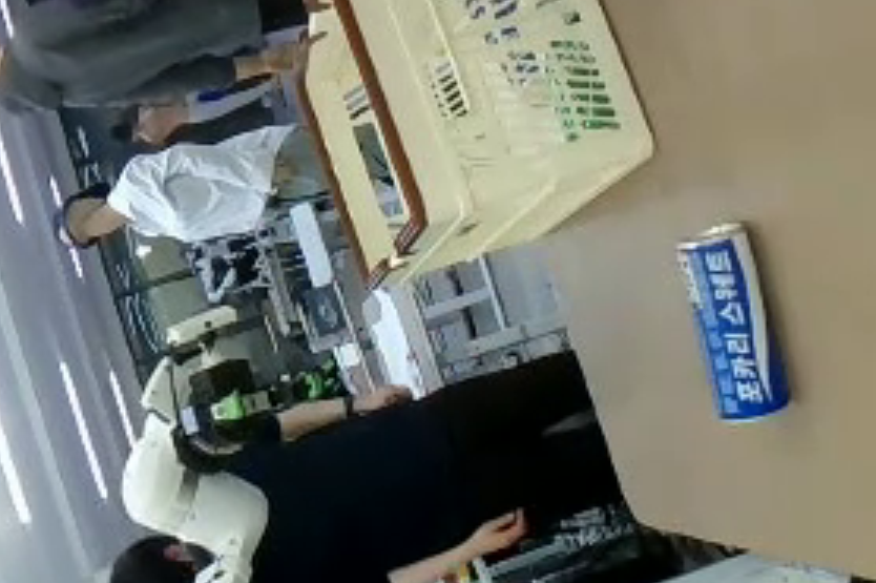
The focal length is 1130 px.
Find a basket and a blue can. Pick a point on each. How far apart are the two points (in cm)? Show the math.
Basket: pixel (471, 86), depth ≈ 84.6 cm
Blue can: pixel (745, 363), depth ≈ 76.4 cm
Difference in the image plane ≈ 28.7 cm
Depth difference = 84.6 - 76.4 = 8.2 cm
Distance = √(difference in the image plane² + depth difference²) = √(28.7² + 8.2²) = 29.8 cm
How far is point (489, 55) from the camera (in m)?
0.848
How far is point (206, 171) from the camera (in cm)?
335.9
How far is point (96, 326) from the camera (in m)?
5.992
